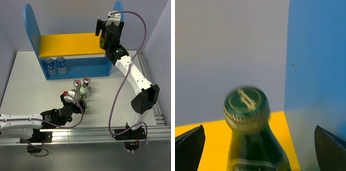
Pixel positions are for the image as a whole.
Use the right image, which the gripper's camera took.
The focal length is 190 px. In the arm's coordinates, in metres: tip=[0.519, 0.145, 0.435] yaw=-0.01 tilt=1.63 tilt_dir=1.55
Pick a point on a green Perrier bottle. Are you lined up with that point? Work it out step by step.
Green Perrier bottle: pixel (257, 170)
Spot straight below the gripper: (258, 131)
Error right in the image ≈ -0.002 m
Error up in the image ≈ -0.026 m
Image right, in the arm's axes = (cos(yaw), sin(yaw)) = (cos(-0.01), sin(-0.01)) = (1.000, -0.010)
Image up, in the arm's axes = (-sin(yaw), cos(yaw)) = (0.010, 1.000)
Move = error right · image right + error up · image up = -0.002 · (1.000, -0.010) + (-0.026) · (0.010, 1.000) = (-0.002, -0.026) m
Target = tip + move = (0.519, 0.145) + (-0.002, -0.026) = (0.517, 0.119) m
Length of the move = √((-0.002)² + (-0.026)²) = 0.026 m
Lined up (within 0.02 m)? 0.026 ≥ 0.02, so no
